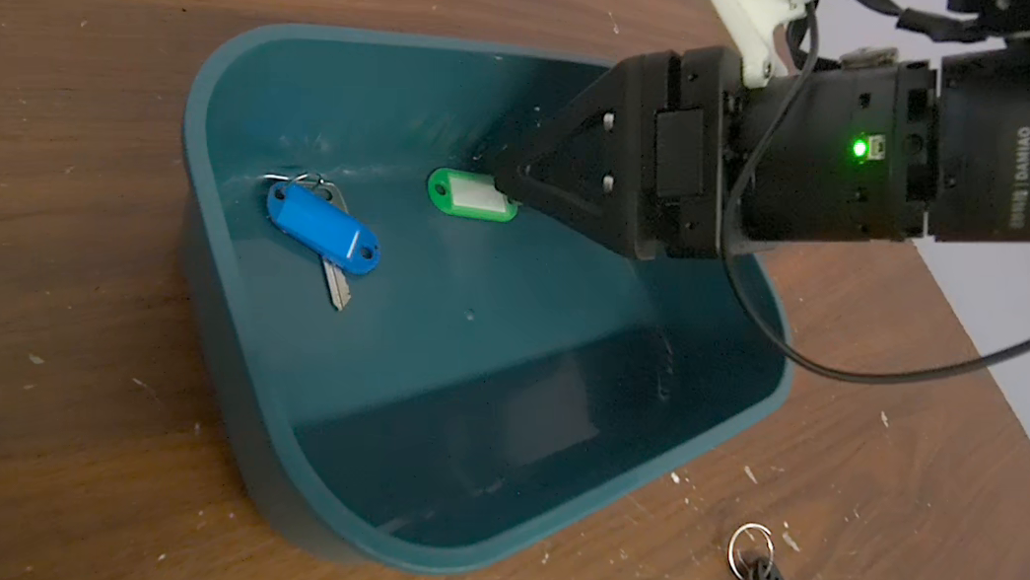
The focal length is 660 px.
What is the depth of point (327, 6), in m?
0.34
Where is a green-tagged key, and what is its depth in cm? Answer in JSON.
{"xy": [462, 191], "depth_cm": 31.2}
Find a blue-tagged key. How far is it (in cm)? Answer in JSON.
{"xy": [331, 233], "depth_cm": 26.1}
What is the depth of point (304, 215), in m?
0.26
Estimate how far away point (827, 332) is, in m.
0.47
